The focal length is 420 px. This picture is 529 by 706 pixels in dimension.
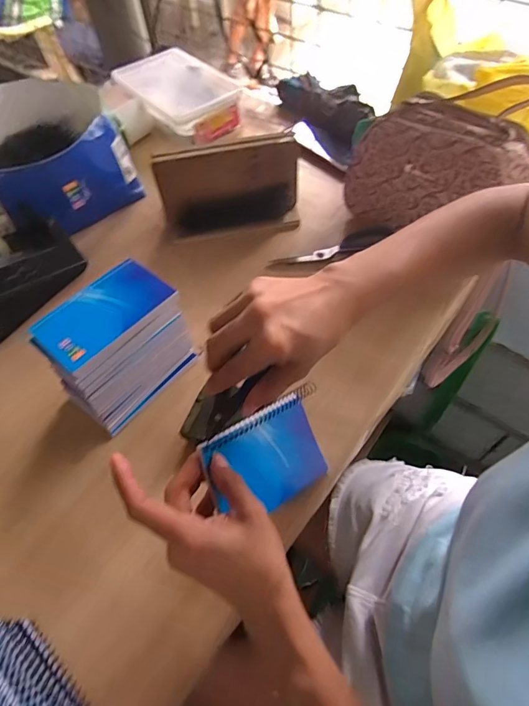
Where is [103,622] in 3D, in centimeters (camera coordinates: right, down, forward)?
(-13.9, 23.2, 36.5)

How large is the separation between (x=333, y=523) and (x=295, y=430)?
22.3cm

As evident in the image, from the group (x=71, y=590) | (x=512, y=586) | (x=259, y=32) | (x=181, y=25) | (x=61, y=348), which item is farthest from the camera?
(x=181, y=25)

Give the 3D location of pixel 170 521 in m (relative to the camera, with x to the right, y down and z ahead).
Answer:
(-0.066, 0.119, 0.298)

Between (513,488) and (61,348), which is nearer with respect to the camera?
(513,488)

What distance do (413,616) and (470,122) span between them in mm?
567

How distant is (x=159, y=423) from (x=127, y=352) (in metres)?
0.10

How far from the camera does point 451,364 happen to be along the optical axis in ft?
2.78

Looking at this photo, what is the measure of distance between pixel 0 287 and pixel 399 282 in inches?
18.76

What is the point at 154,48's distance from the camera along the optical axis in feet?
3.37

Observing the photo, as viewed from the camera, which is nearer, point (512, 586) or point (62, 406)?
point (512, 586)

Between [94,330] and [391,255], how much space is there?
0.30 meters

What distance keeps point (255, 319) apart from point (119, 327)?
195 mm

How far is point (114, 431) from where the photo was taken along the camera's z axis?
477 mm

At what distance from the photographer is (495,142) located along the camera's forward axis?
0.48 meters

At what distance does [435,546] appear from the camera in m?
0.46

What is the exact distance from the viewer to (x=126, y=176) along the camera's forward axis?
666mm

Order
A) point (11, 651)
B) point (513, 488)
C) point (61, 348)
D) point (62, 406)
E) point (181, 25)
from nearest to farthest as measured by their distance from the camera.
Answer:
point (513, 488) → point (11, 651) → point (61, 348) → point (62, 406) → point (181, 25)

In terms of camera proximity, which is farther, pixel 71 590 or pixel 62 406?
pixel 62 406

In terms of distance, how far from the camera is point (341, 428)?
0.47 m

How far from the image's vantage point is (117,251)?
0.70m

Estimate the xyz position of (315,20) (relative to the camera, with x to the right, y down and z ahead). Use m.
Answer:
(0.092, -0.605, 0.770)

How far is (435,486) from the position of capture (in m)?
0.57
